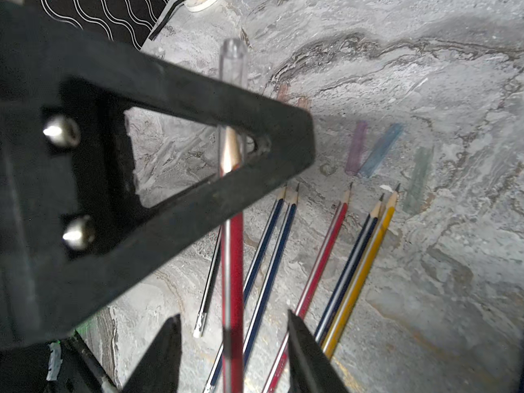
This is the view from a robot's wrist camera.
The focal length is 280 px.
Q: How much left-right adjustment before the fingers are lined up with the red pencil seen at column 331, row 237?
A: Taken left-right from the claw, the red pencil seen at column 331, row 237 is located 0.074 m to the right.
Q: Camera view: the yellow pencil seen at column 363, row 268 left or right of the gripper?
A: To bring the tool in line with the yellow pencil seen at column 363, row 268, nudge it right.
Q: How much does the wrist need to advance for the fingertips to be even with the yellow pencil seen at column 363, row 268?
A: Counting only the direction the gripper points, the yellow pencil seen at column 363, row 268 is ahead of the jaw tips by 0.085 m.
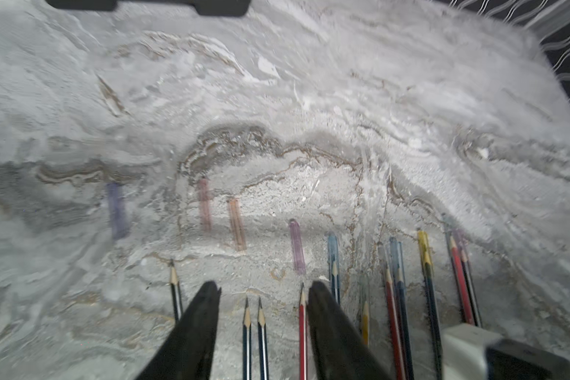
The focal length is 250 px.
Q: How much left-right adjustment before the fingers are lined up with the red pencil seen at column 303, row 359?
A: Taken left-right from the claw, the red pencil seen at column 303, row 359 is located 0.035 m to the right.
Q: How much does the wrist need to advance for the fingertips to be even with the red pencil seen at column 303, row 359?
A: Counting only the direction the gripper points, the red pencil seen at column 303, row 359 is ahead of the jaw tips by 0.058 m.
